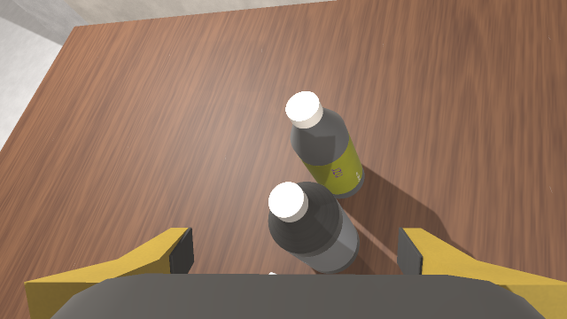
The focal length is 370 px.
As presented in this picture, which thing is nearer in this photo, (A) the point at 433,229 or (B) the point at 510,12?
(A) the point at 433,229

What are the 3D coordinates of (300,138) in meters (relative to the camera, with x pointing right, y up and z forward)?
(0.016, 0.019, 0.334)

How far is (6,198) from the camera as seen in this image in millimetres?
655

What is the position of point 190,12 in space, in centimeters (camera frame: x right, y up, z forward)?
(-19.2, 30.1, 75.5)

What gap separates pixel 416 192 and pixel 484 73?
0.557ft

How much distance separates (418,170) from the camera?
0.415 metres

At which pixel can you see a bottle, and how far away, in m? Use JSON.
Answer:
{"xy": [313, 226], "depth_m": 0.305}

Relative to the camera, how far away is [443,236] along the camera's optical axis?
37.6 centimetres

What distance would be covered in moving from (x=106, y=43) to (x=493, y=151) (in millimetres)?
732

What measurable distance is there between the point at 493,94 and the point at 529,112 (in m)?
0.041

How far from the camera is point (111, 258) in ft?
1.687

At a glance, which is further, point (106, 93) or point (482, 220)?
point (106, 93)

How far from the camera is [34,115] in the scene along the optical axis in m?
0.738

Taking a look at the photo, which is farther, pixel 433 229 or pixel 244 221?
pixel 244 221

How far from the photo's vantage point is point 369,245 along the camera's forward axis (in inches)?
15.68

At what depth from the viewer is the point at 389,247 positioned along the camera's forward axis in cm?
39.0

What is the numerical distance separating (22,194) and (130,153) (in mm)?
228

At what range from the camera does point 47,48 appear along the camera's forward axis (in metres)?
2.112
